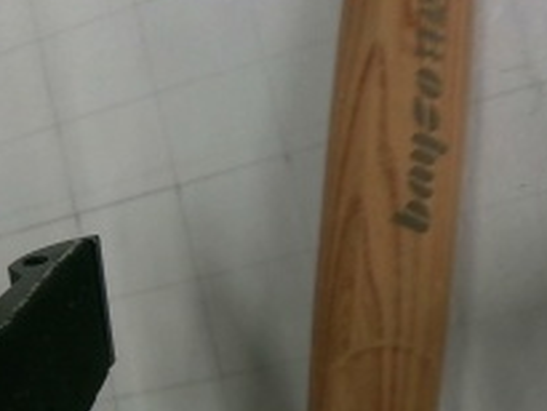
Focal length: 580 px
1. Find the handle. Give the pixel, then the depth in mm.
column 393, row 188, 92 mm
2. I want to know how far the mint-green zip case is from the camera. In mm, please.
I don't see the mint-green zip case anywhere in the frame.
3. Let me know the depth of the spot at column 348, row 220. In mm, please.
93 mm.
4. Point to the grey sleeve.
I can't see the grey sleeve here.
